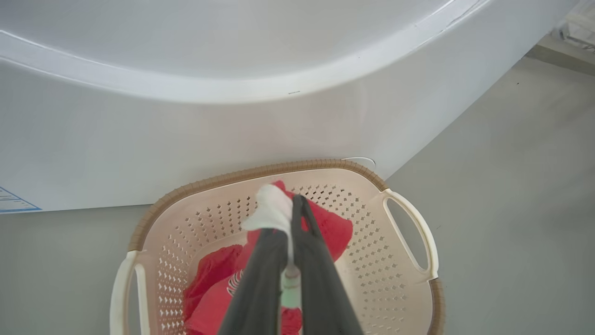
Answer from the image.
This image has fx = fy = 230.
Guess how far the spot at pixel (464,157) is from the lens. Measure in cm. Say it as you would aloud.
fifty-four centimetres

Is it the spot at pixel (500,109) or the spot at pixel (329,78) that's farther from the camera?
the spot at pixel (500,109)

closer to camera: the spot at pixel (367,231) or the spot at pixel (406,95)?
the spot at pixel (406,95)

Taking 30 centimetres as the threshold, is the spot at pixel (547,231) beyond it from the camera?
yes

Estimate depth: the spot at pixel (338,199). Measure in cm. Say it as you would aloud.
thirty-one centimetres

